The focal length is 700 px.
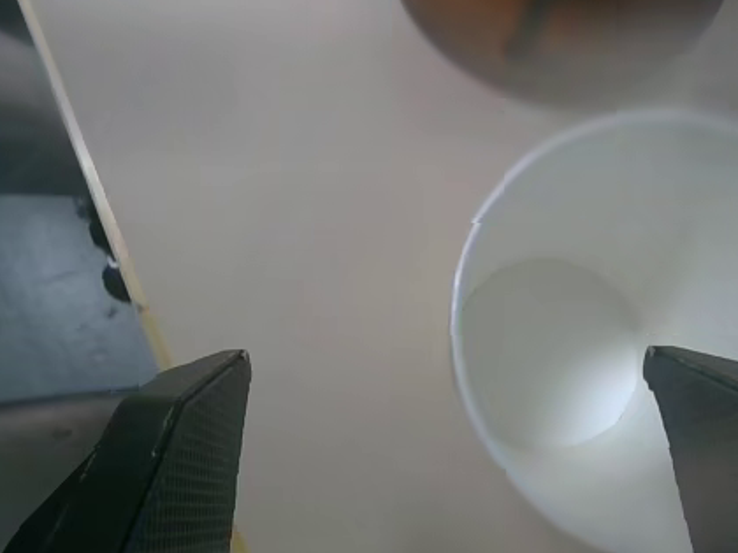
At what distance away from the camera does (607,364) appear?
0.190 m

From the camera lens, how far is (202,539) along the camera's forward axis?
0.253 ft

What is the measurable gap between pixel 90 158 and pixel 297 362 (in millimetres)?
82

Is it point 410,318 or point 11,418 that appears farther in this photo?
point 11,418

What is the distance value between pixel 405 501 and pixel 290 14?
0.142 metres

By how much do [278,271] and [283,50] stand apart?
0.065m

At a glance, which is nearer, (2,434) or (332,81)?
(332,81)

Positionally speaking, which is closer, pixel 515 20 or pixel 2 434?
pixel 515 20

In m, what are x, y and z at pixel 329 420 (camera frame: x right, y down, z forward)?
(-0.011, 0.039, 0.186)

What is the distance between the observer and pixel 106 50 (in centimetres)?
20.2

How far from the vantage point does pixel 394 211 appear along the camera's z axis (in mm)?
197

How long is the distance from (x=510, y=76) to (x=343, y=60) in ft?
0.159

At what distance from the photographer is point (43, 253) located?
906 mm

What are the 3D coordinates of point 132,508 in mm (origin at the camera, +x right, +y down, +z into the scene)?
(-21, 21, 62)

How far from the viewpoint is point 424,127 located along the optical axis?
201mm

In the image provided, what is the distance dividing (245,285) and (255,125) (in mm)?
46

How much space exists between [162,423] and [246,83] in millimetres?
149

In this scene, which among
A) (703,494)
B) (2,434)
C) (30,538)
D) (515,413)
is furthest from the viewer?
(2,434)

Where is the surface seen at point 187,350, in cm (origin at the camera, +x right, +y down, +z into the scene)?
(-5.0, 2.0, 19.0)

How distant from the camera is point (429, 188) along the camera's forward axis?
0.198m

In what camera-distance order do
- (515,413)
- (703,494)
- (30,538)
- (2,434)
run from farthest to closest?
(2,434) > (515,413) > (703,494) > (30,538)

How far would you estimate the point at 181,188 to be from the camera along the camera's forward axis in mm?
197

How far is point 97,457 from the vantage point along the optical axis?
0.224 ft
